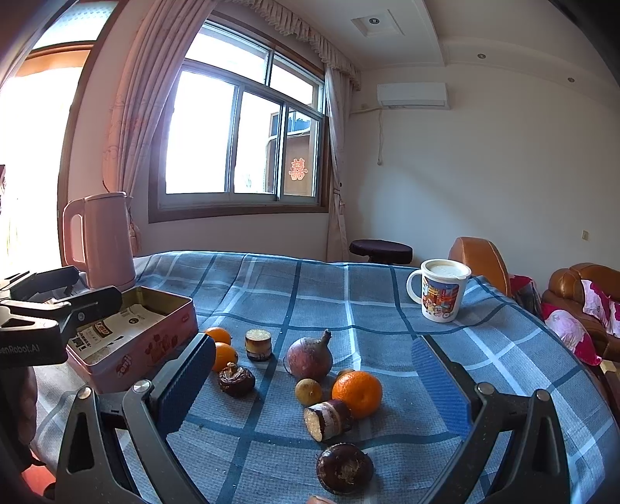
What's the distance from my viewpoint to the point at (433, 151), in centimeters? about 200 centimeters
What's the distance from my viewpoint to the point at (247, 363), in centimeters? about 26 centimeters
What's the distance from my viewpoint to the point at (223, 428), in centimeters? about 16 centimeters
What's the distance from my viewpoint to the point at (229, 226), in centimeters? about 152 centimeters
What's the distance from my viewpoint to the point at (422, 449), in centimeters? about 14 centimeters
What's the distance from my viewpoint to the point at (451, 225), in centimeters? about 207 centimeters
